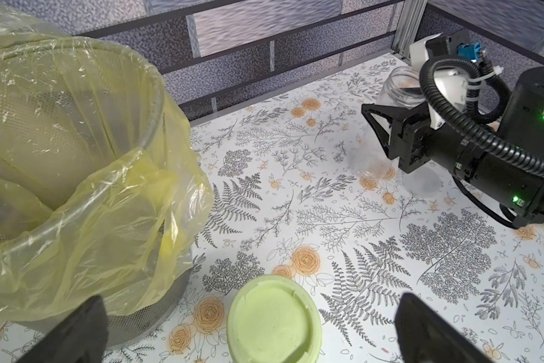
> Using the camera on my hand, how far up or down is the lime-green lid from where I point, in m? Round it.
Down by 0.16 metres.
> Figure out whether the lime-green lid lies left or right of the hand.
Right.
> How far ahead of the fingertips is the lime-green lid, measured along the gripper's pointing direction, in m? Round it.
Around 0.09 metres.
